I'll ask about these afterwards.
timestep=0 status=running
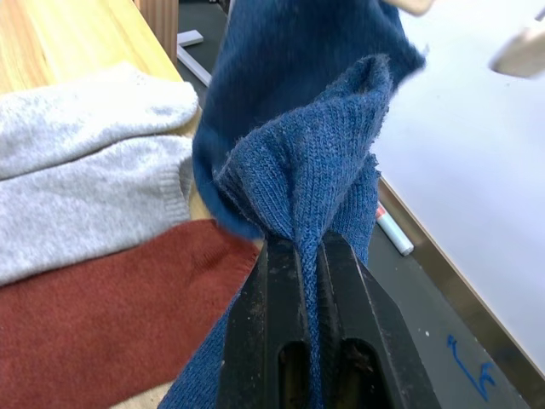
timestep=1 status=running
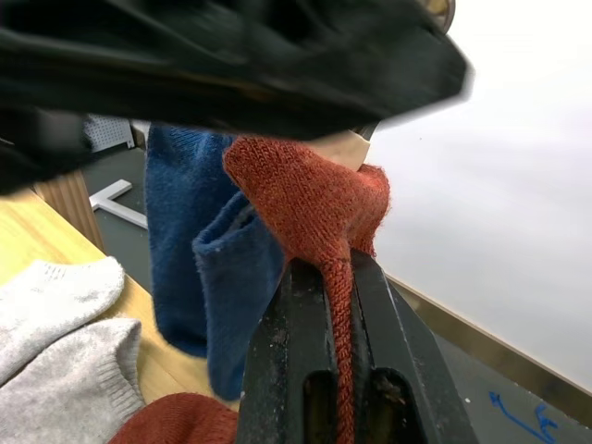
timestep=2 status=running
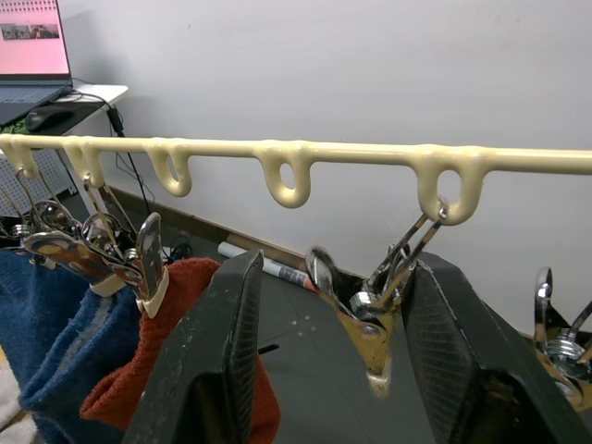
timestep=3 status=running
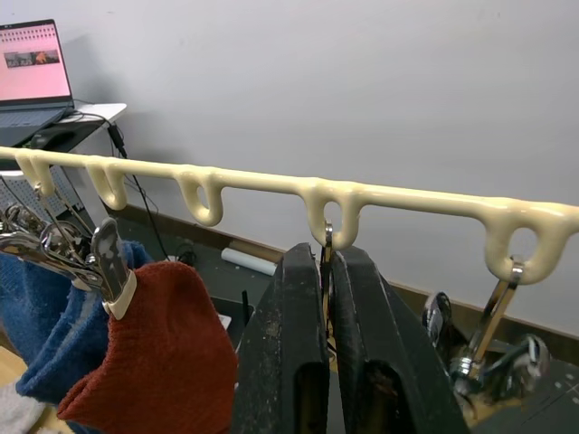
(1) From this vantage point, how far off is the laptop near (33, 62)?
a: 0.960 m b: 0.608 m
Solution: a: 0.960 m
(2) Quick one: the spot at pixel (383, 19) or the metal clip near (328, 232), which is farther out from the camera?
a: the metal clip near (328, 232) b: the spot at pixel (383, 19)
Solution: b: the spot at pixel (383, 19)
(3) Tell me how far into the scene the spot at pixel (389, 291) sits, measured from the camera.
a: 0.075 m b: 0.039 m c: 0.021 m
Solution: a: 0.075 m
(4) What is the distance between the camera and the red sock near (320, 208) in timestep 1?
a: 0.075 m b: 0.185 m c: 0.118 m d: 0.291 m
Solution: a: 0.075 m
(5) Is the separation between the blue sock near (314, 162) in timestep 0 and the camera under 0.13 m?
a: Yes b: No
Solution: a: Yes
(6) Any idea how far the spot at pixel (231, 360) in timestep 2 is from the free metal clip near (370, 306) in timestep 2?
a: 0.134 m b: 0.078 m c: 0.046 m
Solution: c: 0.046 m
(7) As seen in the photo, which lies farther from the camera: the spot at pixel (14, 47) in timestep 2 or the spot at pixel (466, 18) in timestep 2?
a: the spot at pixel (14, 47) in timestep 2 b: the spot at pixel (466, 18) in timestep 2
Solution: a: the spot at pixel (14, 47) in timestep 2
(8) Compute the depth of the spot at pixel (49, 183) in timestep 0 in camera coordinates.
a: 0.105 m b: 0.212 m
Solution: b: 0.212 m
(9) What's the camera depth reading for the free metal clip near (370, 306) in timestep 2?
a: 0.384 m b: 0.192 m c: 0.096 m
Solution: c: 0.096 m
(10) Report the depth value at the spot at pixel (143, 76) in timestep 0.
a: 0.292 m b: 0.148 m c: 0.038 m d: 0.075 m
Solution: a: 0.292 m
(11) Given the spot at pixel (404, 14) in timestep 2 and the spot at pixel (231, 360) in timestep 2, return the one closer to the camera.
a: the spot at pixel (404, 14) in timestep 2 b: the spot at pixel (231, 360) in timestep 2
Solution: b: the spot at pixel (231, 360) in timestep 2
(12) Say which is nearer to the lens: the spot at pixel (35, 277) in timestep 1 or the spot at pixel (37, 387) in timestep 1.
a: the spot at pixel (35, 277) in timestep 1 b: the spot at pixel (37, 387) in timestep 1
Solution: b: the spot at pixel (37, 387) in timestep 1
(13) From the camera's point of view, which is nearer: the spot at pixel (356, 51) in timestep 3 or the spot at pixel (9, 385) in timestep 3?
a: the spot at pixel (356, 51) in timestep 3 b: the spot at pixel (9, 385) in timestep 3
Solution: b: the spot at pixel (9, 385) in timestep 3
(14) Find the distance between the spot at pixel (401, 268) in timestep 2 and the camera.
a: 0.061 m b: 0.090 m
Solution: b: 0.090 m
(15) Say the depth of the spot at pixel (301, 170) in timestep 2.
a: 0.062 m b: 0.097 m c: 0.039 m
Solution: b: 0.097 m
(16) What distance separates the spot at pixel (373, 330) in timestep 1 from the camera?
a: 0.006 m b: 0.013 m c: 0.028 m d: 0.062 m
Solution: d: 0.062 m
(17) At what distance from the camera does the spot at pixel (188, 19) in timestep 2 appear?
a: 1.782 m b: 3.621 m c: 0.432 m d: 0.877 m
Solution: d: 0.877 m
